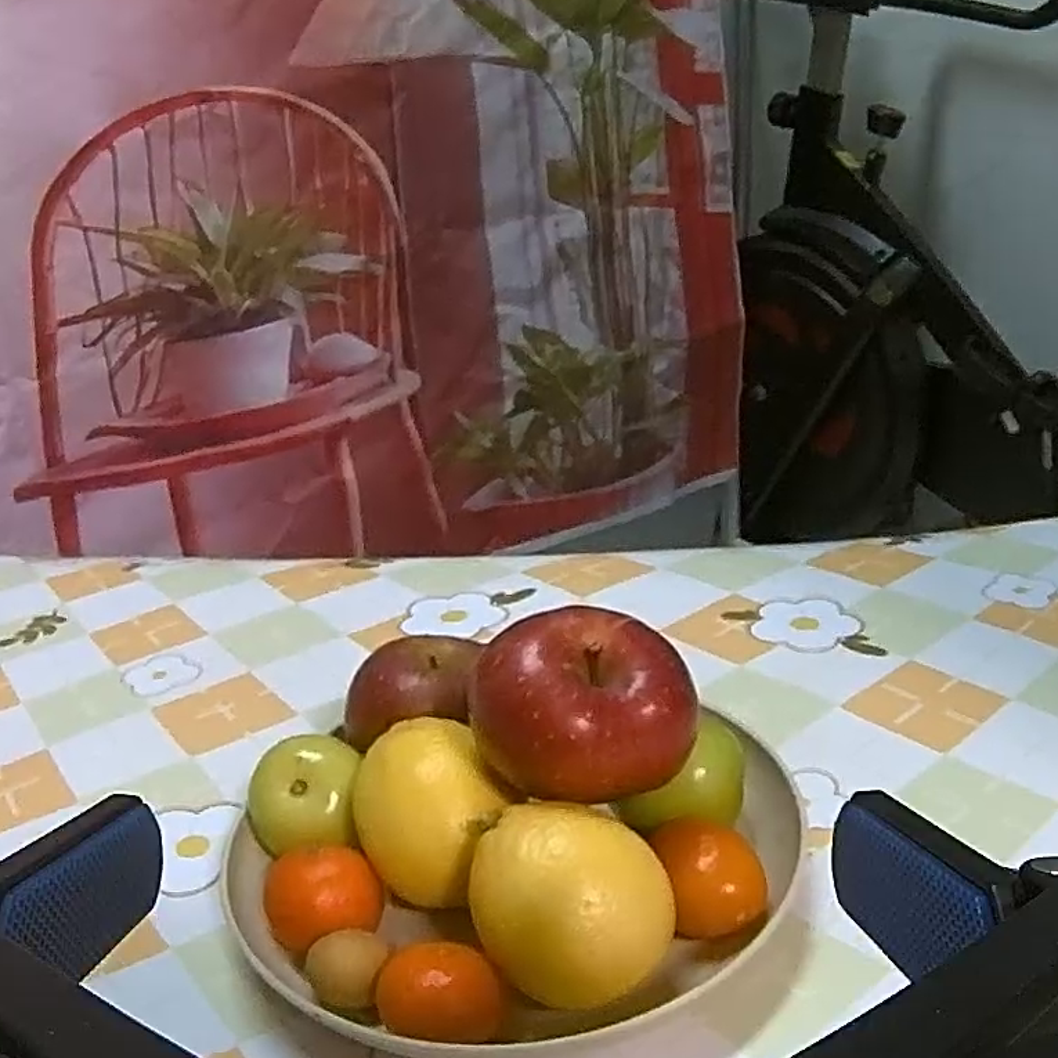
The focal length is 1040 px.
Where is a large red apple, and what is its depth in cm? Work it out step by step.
Pixel: (580, 700)
Edge pixels: (470, 690), (698, 719)
Apparent span = √((698 − 470)² + (719 − 690)²) = 230 px
Physical span ≈ 6.7 cm
Depth = focal length × physical span ÷ apparent span = 1040 × 6.7 ÷ 230 = 30.3 cm
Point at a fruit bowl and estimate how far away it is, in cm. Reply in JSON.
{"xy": [771, 818], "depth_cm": 33.7}
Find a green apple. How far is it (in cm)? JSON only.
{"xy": [303, 780], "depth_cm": 34.1}
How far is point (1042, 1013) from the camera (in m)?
0.067
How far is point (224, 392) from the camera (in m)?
1.031
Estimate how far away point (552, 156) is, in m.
1.161
